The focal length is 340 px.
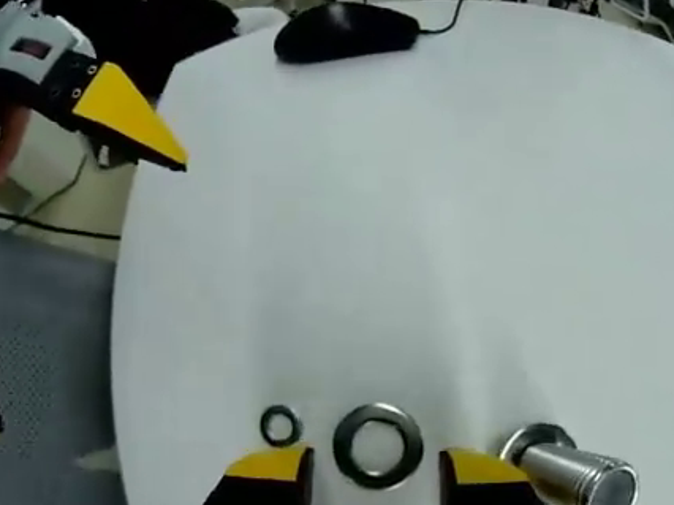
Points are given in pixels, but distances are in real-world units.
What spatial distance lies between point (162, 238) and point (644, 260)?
27.7cm

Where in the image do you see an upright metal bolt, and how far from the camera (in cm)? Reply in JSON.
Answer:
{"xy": [570, 475], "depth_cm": 5.6}

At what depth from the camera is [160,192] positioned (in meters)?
0.204

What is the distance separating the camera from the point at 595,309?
12.1 cm

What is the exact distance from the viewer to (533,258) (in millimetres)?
137

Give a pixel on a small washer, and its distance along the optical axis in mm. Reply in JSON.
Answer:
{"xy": [280, 426], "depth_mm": 127}

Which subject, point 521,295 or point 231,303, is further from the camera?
point 231,303

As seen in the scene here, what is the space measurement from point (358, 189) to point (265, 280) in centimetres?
6.5

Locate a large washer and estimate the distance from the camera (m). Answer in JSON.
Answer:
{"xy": [375, 445], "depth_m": 0.117}

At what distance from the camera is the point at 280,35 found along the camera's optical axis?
0.224 metres

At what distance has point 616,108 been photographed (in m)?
0.171

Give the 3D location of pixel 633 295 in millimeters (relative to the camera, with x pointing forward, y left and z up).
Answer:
(118, -147, -14)

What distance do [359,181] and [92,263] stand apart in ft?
0.597

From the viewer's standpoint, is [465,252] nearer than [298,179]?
Yes

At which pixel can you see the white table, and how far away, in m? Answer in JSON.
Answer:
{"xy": [508, 220], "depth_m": 0.148}

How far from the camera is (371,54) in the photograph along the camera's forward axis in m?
0.225

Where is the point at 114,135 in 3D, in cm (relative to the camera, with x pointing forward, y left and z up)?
(8.7, 7.2, 4.1)

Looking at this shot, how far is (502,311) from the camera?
130 mm

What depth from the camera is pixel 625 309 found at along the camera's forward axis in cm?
11.7

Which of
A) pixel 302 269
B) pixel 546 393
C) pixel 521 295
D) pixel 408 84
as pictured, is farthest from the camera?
pixel 408 84

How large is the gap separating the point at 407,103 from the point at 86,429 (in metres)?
0.280
